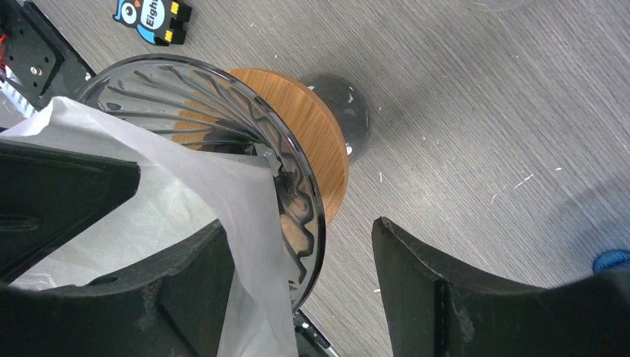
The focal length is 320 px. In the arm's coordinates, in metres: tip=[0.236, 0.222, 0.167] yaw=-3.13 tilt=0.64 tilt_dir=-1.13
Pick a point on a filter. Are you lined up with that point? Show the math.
Filter: pixel (148, 201)
Spot straight below the gripper: (358, 153)
Offset right in the picture ≈ -0.059 m
Offset up in the picture ≈ 0.015 m, ignoring height (the point only appears below the landing spot because of the viewpoint)
Picture right, in the arm's axes = (cos(yaw), sin(yaw)) = (cos(-3.13), sin(-3.13)) = (-1.000, -0.012)
Picture up, in the arm's axes = (-sin(yaw), cos(yaw)) = (0.012, -1.000)
Move = offset right * picture right + offset up * picture up = -0.059 * (-1.000, -0.012) + 0.015 * (0.012, -1.000) = (0.059, -0.014) m
New position = tip + move = (0.236, 0.222) + (0.059, -0.014) = (0.295, 0.208) m
Distance to move = sqrt(0.059^2 + (-0.014)^2) = 0.061 m
Lined up (within 0.02 m)? 0.061 >= 0.02, so no
